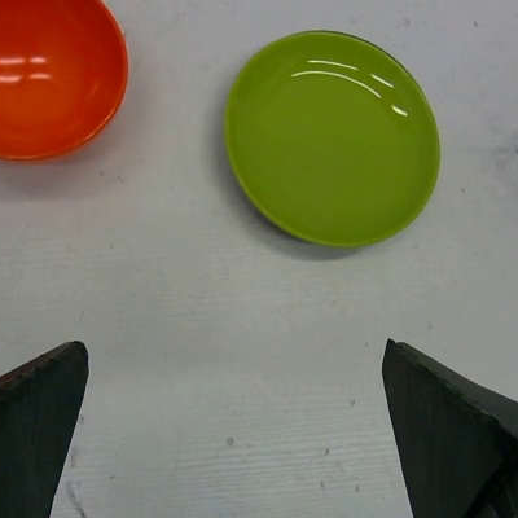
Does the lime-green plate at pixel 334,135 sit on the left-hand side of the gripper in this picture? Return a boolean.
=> false
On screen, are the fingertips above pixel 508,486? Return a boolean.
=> true
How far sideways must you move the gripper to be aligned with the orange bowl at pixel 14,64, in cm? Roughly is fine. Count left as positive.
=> +13
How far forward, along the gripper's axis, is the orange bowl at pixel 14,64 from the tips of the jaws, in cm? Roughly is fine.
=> 22
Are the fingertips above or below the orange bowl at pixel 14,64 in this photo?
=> below
